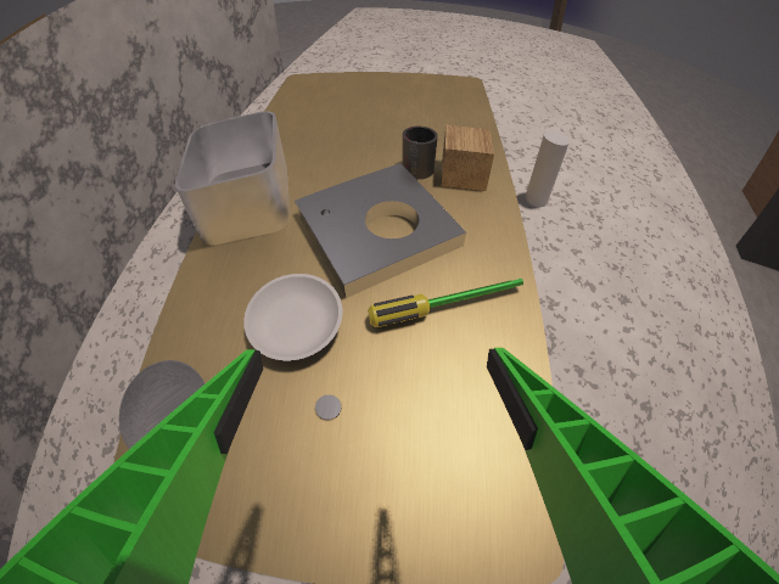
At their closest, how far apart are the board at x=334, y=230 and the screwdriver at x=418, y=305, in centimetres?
2.2
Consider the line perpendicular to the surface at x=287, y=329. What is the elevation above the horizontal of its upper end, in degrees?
90
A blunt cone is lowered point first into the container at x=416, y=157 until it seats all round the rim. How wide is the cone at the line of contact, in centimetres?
3.0
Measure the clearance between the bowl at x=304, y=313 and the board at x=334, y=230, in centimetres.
0.7
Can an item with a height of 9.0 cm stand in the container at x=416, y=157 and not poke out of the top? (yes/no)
No
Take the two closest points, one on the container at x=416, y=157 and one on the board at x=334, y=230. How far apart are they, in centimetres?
0.6
